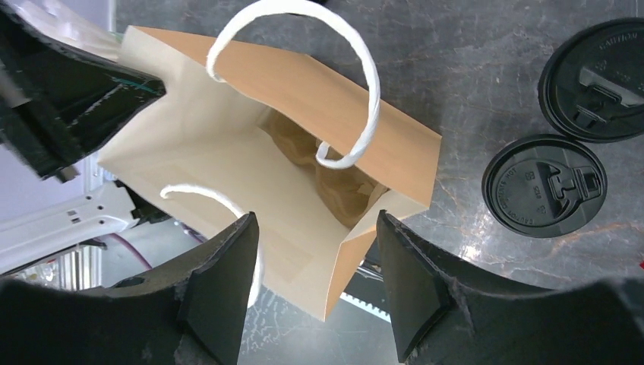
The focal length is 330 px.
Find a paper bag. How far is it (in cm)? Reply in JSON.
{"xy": [226, 137], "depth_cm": 34.7}
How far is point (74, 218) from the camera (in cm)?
39.0
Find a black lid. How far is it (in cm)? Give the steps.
Location: (544, 176)
Endpoints: (544, 134), (544, 237)
Size in pixels = 237 - 134 = 103 px
Real size ≈ 8.7 cm
Depth = focal length × real size / size in pixels = 330 × 8.7 / 103 = 27.9 cm
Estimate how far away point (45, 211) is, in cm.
37.7
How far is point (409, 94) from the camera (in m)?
0.41
